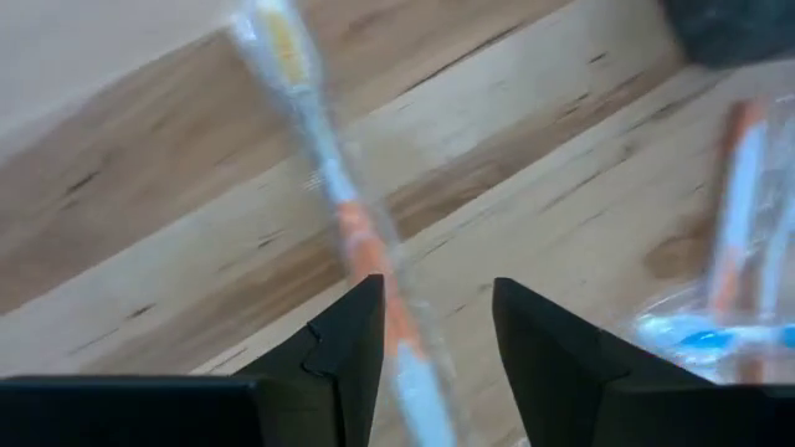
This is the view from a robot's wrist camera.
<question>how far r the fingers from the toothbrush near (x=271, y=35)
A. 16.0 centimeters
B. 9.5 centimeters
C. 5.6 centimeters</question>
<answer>B</answer>
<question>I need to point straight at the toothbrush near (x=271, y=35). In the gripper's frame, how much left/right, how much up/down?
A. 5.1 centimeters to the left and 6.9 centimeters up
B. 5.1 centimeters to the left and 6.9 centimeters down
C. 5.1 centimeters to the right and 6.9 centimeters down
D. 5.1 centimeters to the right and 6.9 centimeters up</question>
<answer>A</answer>
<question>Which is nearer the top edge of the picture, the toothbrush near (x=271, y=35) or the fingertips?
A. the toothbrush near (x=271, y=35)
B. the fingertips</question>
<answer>A</answer>
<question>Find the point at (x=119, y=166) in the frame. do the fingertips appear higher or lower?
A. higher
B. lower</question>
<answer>B</answer>
